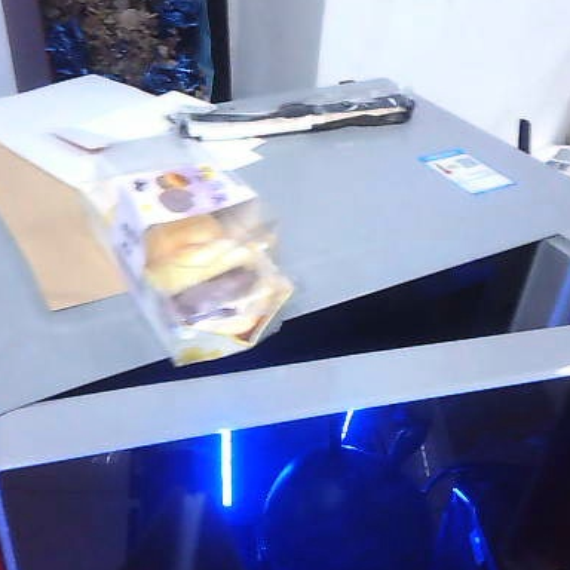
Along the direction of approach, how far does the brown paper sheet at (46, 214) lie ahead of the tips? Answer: About 31.8 centimeters.
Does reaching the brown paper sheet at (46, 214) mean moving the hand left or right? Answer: Left.
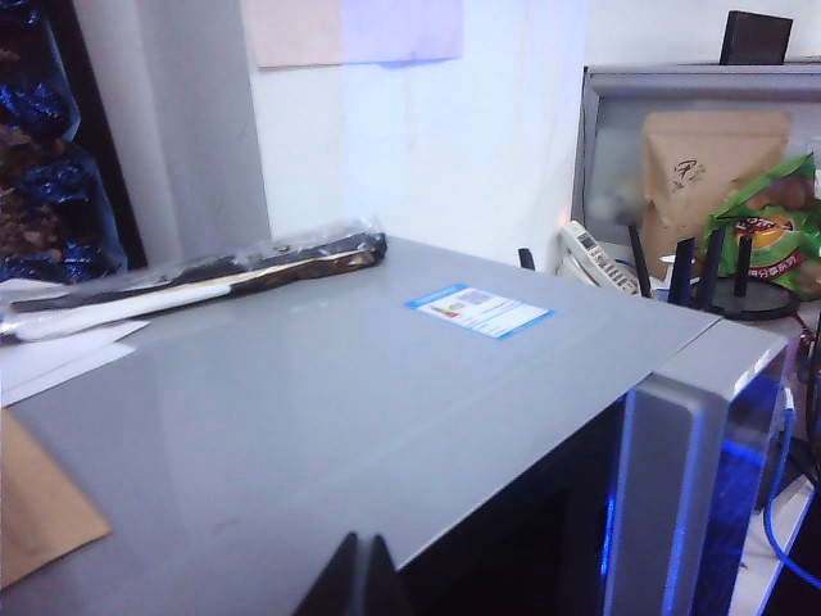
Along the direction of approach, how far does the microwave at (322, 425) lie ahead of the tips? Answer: About 9.1 centimeters.
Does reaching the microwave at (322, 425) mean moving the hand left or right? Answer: Left.
